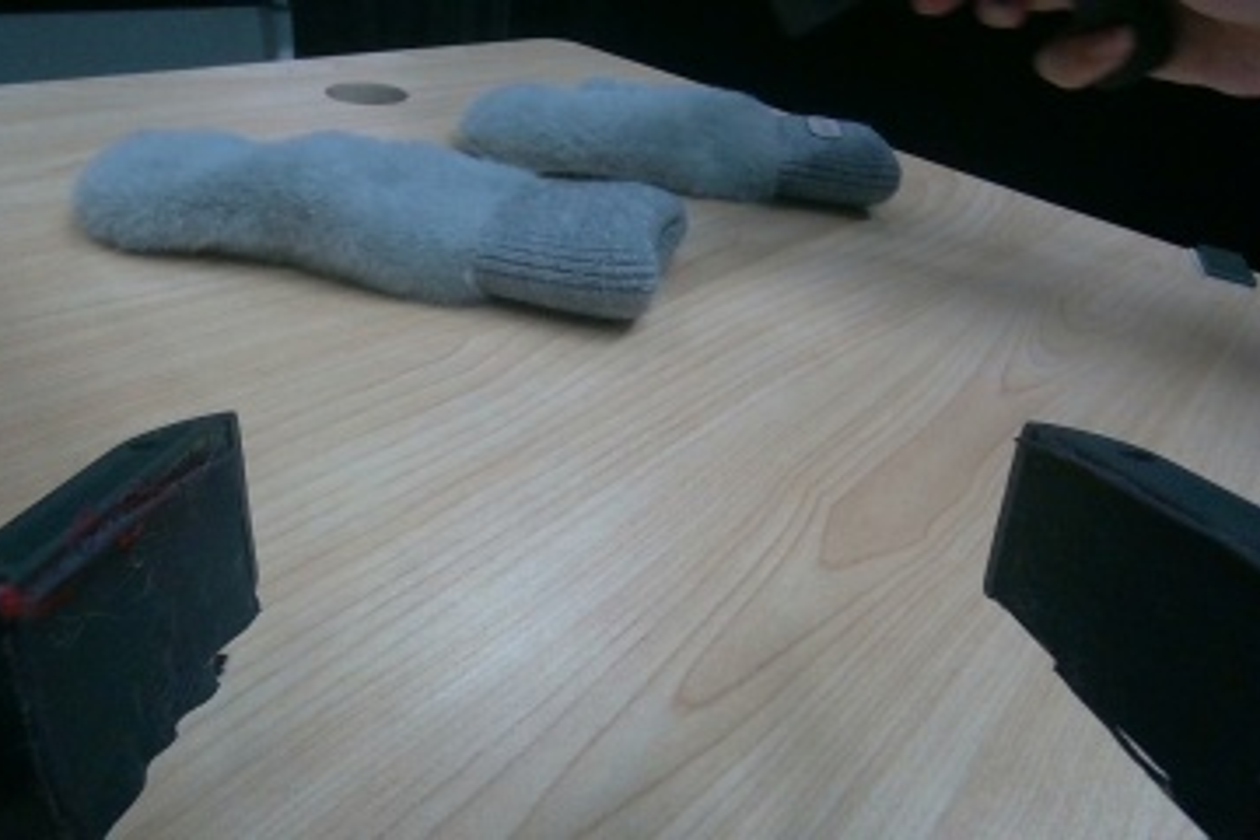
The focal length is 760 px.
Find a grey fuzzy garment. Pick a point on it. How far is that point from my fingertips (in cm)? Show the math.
Where the fingertips would meet: at (614, 470), depth ≈ 11.4 cm
Grey fuzzy garment: at (432, 225), depth ≈ 26.6 cm
Ahead = object depth - fingertip depth = 26.6 - 11.4 = 15.2 cm
Right of the fingertips ≈ -5.1 cm
Down from the fingertips ≈ -7.6 cm
Distance = √(ahead² + right² + down²) = √(15.2² + (-5.1)² + (-7.6)²) = 17.7 cm
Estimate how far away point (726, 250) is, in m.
0.339
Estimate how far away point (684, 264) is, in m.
0.320
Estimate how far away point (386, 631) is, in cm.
15.9
